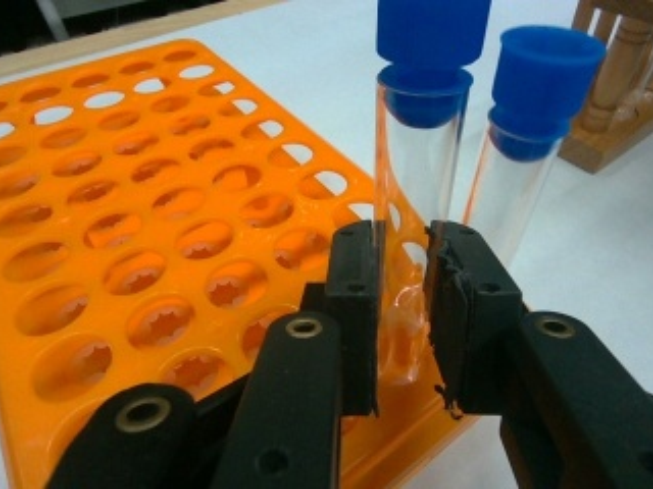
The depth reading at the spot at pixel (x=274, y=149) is 7.0 inches.
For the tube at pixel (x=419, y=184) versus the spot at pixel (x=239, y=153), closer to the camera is the tube at pixel (x=419, y=184).
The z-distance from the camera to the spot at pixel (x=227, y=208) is 6.0 inches.
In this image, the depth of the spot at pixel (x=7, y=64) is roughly 15.6 inches.
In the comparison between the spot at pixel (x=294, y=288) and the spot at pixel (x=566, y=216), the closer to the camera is the spot at pixel (x=294, y=288).
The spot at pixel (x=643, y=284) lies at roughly 7.0 inches from the camera.
